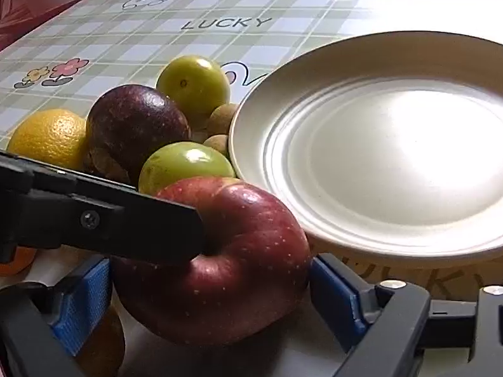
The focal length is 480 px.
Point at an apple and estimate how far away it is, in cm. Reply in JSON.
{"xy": [238, 266], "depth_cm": 12.8}
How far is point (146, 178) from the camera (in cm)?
21.7
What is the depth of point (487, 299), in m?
0.079
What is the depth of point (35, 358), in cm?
6.6
